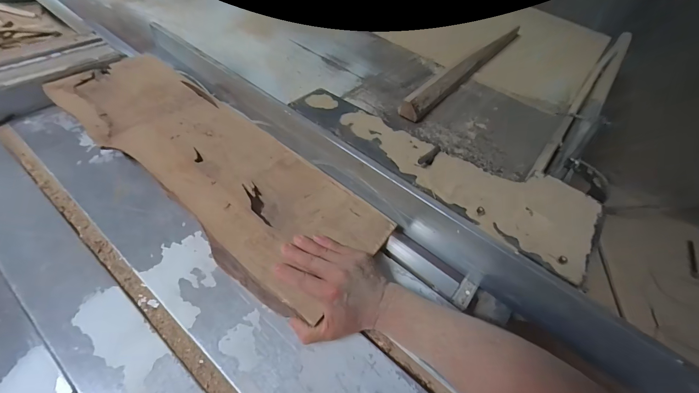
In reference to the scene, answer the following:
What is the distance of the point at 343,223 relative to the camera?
1.455 ft

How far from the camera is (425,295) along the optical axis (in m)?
0.438

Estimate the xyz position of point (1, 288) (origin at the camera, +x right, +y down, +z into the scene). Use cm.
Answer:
(-42.1, 11.1, 37.6)

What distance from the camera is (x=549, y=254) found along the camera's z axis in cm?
43.4

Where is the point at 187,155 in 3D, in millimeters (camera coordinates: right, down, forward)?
(-255, -64, 488)

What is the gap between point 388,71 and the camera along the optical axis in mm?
817

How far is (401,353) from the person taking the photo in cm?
39.2

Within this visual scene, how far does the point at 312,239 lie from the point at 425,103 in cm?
43.2

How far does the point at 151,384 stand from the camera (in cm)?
33.3

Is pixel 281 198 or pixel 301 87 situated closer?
pixel 281 198

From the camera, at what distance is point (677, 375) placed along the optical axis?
0.341m

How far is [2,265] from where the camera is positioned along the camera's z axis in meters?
0.393

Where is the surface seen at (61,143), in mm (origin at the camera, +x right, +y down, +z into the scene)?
(-497, -92, 537)

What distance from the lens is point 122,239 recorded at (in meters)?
0.436

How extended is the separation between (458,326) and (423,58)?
0.776 meters

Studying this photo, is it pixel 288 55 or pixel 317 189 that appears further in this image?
pixel 288 55

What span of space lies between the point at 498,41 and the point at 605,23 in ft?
3.252

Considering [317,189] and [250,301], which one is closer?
[250,301]

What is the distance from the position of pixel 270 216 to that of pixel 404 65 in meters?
0.601

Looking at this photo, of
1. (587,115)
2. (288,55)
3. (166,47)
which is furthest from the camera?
(587,115)

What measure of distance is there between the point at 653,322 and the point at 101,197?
2181 millimetres

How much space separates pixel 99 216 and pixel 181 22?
653 millimetres

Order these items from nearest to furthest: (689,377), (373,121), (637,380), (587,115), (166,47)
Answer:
(689,377), (637,380), (373,121), (166,47), (587,115)
